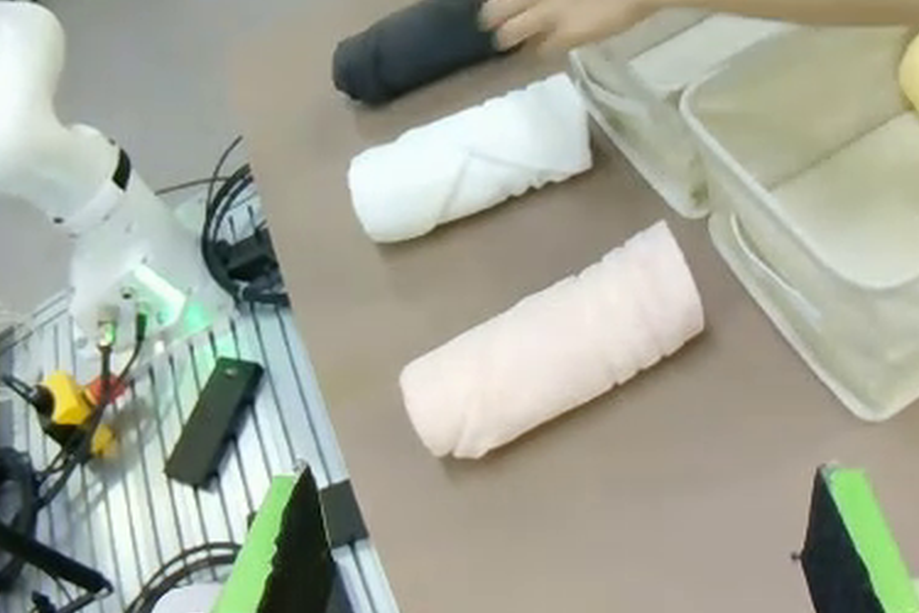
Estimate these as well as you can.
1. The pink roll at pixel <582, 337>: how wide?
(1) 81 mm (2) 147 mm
(1) 81 mm
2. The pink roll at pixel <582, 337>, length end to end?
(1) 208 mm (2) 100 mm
(1) 208 mm
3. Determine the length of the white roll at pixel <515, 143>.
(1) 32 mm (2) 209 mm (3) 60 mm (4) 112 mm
(2) 209 mm
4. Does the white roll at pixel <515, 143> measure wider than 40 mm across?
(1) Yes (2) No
(1) Yes
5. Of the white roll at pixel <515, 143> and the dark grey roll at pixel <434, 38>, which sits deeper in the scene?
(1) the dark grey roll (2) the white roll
(1) the dark grey roll
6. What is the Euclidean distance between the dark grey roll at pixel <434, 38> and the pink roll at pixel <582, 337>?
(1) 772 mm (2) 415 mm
(2) 415 mm
